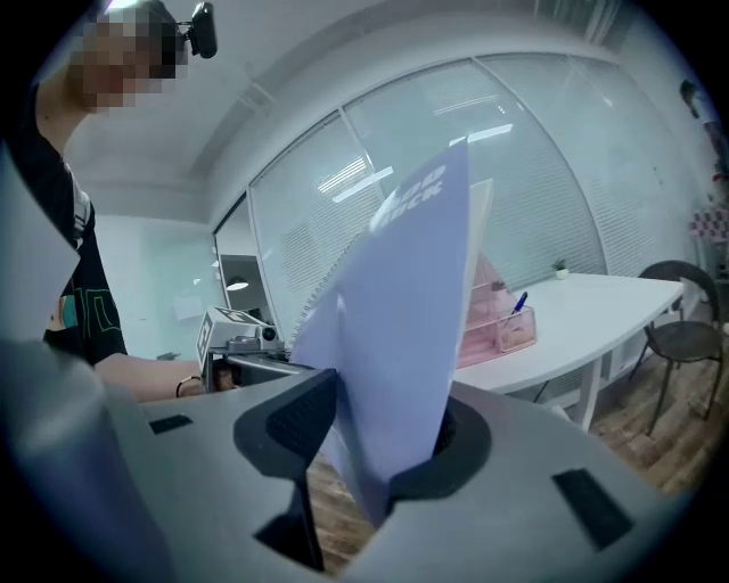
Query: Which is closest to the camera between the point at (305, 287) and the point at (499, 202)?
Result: point at (499, 202)
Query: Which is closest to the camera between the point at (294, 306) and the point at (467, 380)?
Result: point at (467, 380)
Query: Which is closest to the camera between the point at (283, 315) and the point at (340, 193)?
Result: point at (340, 193)
